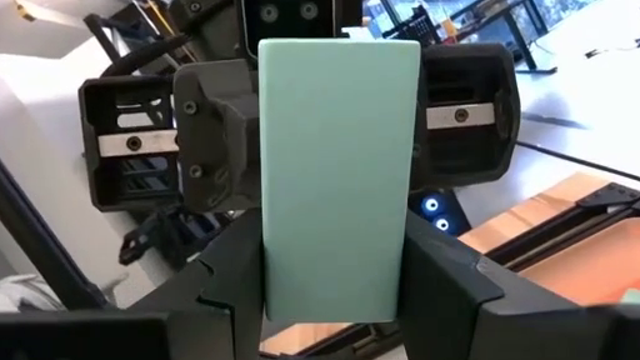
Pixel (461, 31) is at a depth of 429.8 centimeters.
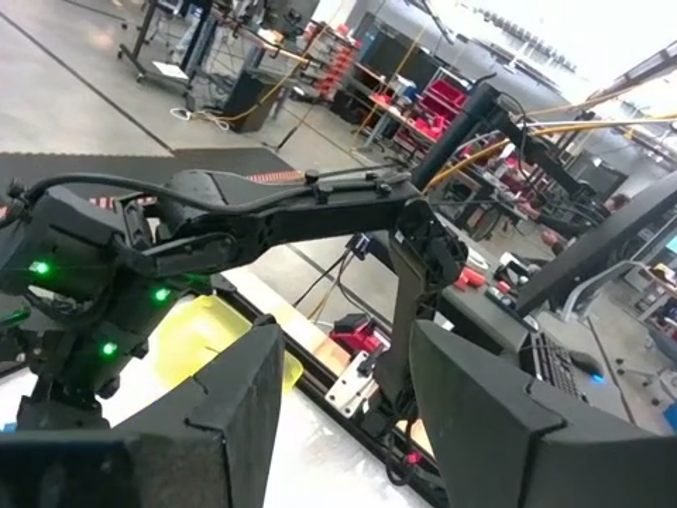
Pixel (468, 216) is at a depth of 367.5 centimeters.
